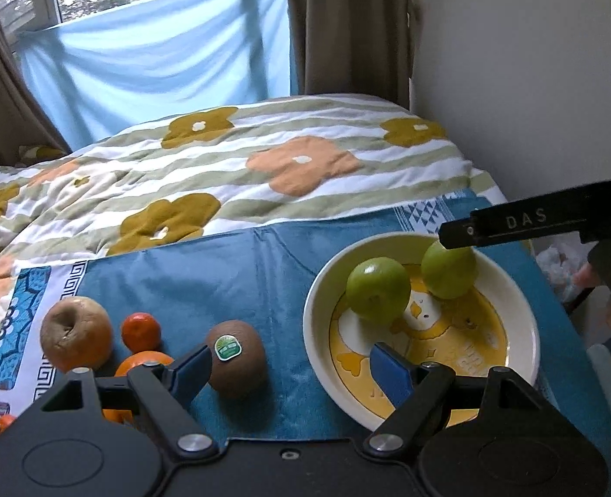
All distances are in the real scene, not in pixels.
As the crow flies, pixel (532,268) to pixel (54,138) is 72.8 inches.
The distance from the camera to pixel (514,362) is 8.5 inches.
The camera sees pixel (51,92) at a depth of 42.4 inches.
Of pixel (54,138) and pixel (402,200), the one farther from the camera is pixel (54,138).
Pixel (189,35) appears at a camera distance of 45.5 inches.
